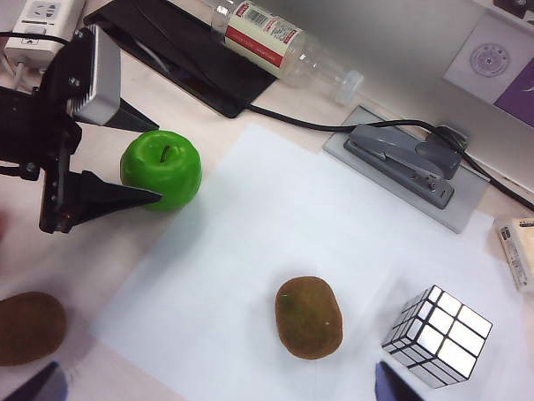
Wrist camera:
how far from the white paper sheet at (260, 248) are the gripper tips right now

approximately 328 millimeters

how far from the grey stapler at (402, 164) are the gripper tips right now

approximately 424 millimeters

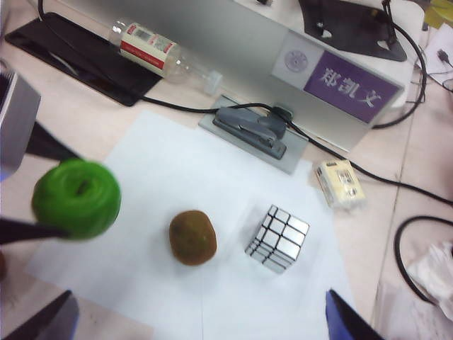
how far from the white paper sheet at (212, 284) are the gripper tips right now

approximately 345 millimeters

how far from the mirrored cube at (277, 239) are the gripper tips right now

approximately 326 millimeters

